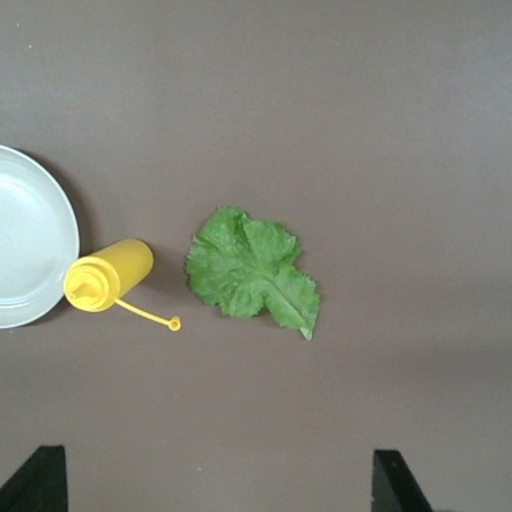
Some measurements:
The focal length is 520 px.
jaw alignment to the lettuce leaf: 0.4 in right; 0.5 in up.
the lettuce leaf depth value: 22.2 in.
